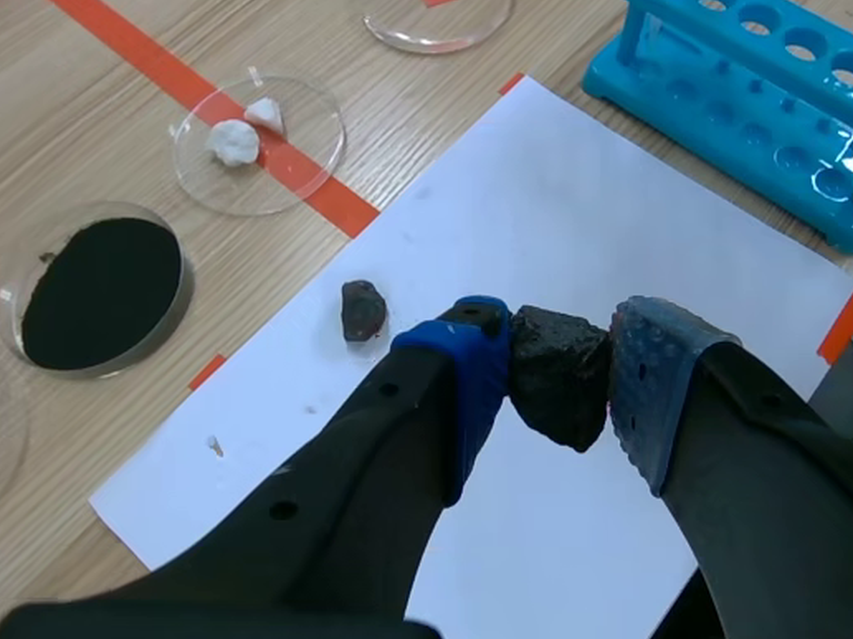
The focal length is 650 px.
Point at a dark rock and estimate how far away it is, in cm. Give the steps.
Location: (559, 354)
Edge pixels: (552, 439), (563, 315)
Apparent size = √((563 − 552)² + (439 − 315)²) = 124 px
Real size ≈ 2.8 cm
Distance = focal length × real size ÷ apparent size = 650 × 2.8 ÷ 124 = 14.7 cm
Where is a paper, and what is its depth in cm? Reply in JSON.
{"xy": [552, 572], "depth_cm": 25.8}
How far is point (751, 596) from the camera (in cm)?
9.9
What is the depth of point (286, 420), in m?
0.283
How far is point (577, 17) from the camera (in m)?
0.376
